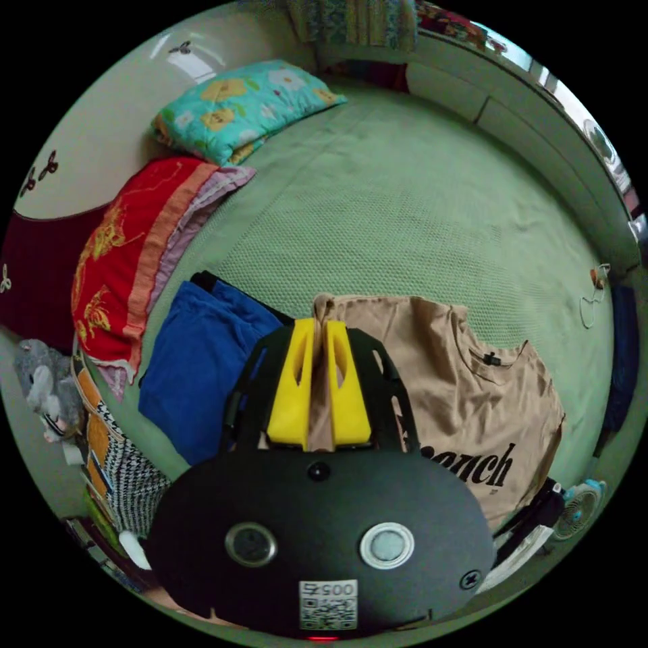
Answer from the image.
From the viewpoint of this photo, the spot at pixel (x=248, y=319) is 281 mm away.
From the lens, the spot at pixel (x=275, y=177) is about 345 mm away.
In camera coordinates, the spot at pixel (x=266, y=241) has a depth of 320 mm.
The camera sees the spot at pixel (x=318, y=270) at a depth of 302 mm.
The estimated distance from the spot at pixel (x=309, y=167) to the spot at pixel (x=275, y=177) is 82 mm.
The spot at pixel (x=322, y=250) sits 308 mm from the camera.
